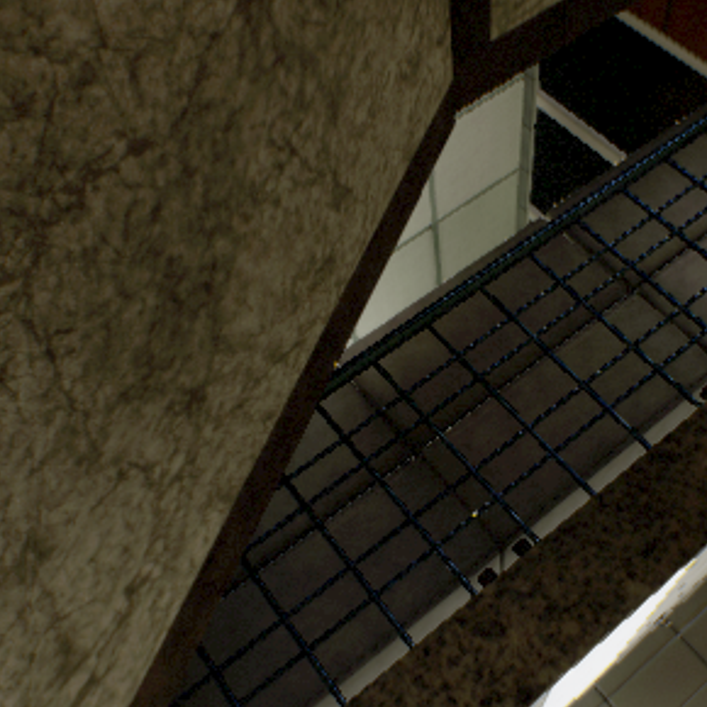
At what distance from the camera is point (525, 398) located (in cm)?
274

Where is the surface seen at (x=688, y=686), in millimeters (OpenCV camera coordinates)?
(3307, 3280, 7170)

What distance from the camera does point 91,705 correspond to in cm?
178

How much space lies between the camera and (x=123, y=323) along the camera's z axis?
152 centimetres

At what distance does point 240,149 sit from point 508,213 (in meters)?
5.98

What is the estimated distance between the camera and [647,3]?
468 cm

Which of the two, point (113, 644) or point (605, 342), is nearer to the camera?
point (113, 644)

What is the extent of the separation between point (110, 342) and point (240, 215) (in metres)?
0.46

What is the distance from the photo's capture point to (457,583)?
95.8 inches

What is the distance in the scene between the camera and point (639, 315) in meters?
2.85

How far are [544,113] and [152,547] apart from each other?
5.69 m

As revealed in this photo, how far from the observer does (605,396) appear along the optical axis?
2.69 metres

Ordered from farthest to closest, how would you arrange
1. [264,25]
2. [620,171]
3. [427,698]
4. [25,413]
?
[620,171] → [427,698] → [264,25] → [25,413]

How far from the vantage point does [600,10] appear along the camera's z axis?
328 centimetres

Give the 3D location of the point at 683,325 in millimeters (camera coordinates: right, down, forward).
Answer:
(1246, -101, 2802)

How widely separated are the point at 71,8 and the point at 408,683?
165cm

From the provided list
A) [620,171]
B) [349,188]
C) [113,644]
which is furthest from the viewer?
[620,171]

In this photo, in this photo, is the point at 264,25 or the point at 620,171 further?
the point at 620,171

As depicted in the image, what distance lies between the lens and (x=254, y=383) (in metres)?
2.10

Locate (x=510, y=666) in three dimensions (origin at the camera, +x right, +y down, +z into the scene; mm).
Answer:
(415, 818, 1955)

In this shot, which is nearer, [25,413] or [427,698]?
[25,413]

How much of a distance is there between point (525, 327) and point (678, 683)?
6109mm

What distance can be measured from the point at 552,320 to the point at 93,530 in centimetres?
188
